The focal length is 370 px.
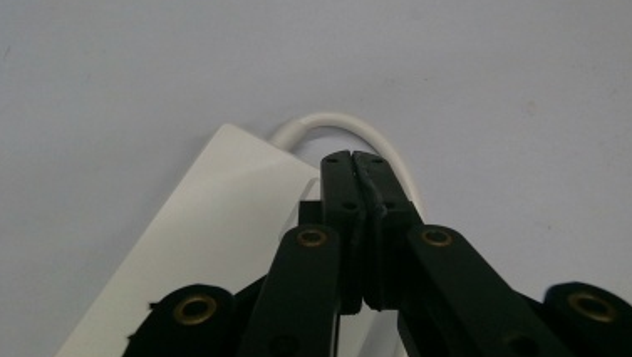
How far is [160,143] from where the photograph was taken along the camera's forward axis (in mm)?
167

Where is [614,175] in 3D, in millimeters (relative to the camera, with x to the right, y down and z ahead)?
(156, -2, 184)

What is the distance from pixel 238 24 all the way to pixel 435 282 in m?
0.177

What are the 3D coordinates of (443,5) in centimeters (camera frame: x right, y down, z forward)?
(7.6, -10.2, 21.3)

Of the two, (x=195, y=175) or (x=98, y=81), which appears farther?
(x=98, y=81)

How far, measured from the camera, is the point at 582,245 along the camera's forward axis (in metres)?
0.168

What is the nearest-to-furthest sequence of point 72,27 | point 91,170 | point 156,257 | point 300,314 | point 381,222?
point 300,314, point 381,222, point 156,257, point 91,170, point 72,27

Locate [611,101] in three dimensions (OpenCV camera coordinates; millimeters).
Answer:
(168, -44, 201)

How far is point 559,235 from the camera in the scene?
0.554 ft

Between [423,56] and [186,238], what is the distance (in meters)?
0.153

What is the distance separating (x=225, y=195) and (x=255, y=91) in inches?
2.62

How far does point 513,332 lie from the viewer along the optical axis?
4.9 centimetres

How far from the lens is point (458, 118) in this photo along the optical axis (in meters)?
0.186

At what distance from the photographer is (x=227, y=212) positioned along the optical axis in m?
0.134

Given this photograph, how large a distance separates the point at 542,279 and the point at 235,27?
194 mm

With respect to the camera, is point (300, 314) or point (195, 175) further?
point (195, 175)

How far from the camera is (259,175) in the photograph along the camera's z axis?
0.140m

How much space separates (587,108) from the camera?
197mm

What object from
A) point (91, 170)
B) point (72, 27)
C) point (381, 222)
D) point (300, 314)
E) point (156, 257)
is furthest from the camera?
point (72, 27)

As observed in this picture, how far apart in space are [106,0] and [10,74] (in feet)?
0.190

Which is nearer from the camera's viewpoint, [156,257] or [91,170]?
[156,257]

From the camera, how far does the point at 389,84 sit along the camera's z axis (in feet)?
0.622

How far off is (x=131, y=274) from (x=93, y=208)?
0.048 m
